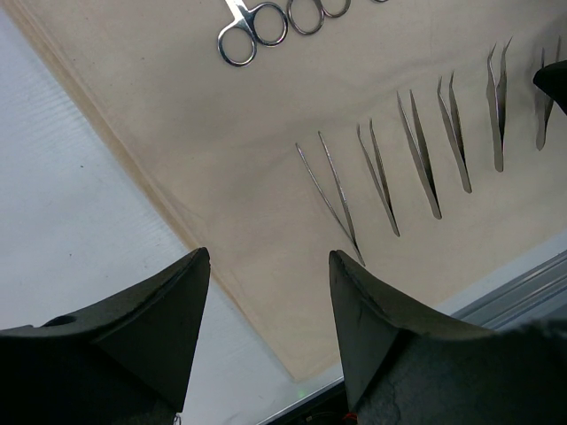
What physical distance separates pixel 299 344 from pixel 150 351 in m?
0.304

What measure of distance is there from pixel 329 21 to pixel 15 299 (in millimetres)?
330

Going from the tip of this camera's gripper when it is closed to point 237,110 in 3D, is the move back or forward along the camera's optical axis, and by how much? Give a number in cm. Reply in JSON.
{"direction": "forward", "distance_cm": 11.2}

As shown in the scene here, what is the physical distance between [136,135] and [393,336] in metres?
0.240

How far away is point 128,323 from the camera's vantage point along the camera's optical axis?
0.073 metres

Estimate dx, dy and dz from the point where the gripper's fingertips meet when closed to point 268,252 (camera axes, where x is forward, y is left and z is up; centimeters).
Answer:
(16.5, 0.7, -1.5)

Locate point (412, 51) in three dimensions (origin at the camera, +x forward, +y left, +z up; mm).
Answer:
(274, -104, 131)

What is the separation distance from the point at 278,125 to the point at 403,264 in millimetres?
194

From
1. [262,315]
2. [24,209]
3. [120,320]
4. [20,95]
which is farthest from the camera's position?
[262,315]

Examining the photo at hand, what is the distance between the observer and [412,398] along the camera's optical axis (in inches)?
2.39

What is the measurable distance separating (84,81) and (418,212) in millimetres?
298

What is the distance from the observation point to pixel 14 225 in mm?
260

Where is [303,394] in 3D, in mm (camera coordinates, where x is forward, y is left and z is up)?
(402, -25, -207)

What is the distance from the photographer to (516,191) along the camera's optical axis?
0.353 m

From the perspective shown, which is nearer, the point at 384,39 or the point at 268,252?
the point at 384,39

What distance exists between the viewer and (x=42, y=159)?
0.810 feet

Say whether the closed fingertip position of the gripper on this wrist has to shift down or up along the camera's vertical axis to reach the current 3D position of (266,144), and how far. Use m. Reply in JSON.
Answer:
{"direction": "up", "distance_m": 0.074}

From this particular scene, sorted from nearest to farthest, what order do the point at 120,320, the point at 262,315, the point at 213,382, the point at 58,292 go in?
1. the point at 120,320
2. the point at 58,292
3. the point at 262,315
4. the point at 213,382

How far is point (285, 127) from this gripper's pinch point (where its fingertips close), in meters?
0.153

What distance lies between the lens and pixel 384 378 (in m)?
0.071

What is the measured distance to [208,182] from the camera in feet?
0.910

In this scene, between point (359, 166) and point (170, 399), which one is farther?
point (359, 166)

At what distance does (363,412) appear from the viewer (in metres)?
0.089

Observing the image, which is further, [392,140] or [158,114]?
[392,140]

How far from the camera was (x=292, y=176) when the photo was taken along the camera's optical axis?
292mm

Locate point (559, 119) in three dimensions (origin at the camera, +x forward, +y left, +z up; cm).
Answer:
(33.0, -26.6, 9.3)

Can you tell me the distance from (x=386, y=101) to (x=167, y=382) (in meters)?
0.263
